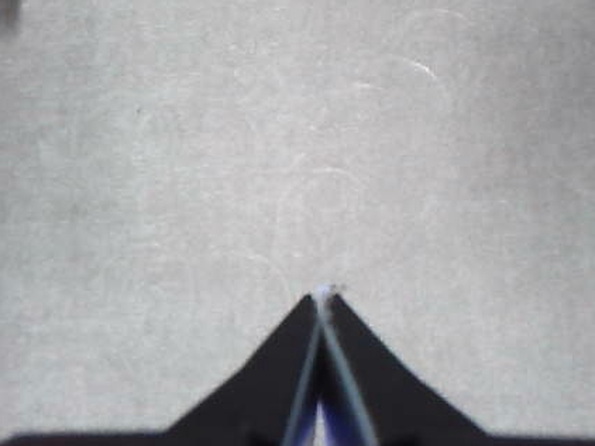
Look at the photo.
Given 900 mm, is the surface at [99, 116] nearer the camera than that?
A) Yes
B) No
A
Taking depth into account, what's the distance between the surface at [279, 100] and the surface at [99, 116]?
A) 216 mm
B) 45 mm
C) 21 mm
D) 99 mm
D
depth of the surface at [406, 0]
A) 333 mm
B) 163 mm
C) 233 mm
A
